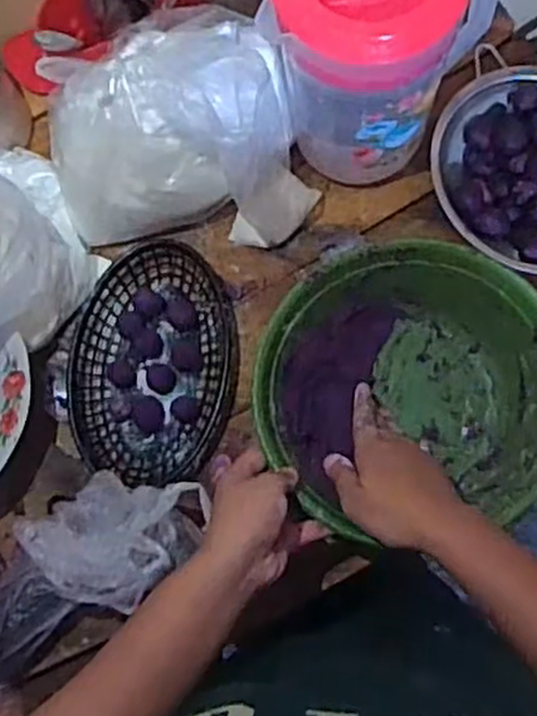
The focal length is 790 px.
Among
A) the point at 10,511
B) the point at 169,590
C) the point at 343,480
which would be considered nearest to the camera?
the point at 169,590

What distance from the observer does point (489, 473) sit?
25.94 inches

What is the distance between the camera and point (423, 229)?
71.5 cm

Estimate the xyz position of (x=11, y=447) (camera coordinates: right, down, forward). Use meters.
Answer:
(-0.203, 0.071, 0.619)

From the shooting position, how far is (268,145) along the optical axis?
647 millimetres

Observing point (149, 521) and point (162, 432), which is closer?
point (149, 521)

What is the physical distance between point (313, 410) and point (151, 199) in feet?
0.741

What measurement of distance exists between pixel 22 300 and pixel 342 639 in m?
0.353

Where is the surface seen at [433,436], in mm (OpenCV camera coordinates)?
(142, 68, 677)

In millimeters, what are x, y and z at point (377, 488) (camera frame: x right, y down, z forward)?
(80, 95, 569)

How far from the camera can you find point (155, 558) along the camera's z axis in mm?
589

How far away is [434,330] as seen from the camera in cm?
69.6

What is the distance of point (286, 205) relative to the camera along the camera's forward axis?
71.7 cm

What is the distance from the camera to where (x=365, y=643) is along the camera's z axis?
466mm

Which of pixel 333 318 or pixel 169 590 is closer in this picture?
pixel 169 590

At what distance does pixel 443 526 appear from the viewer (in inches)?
21.16

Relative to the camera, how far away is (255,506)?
0.531 m

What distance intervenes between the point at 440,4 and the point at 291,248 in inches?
10.16

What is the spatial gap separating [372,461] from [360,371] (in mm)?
124

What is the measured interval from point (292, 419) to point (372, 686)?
30.2 centimetres

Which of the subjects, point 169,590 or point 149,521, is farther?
point 149,521

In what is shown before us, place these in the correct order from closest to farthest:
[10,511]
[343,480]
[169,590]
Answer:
1. [169,590]
2. [343,480]
3. [10,511]

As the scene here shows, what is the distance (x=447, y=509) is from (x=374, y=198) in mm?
304
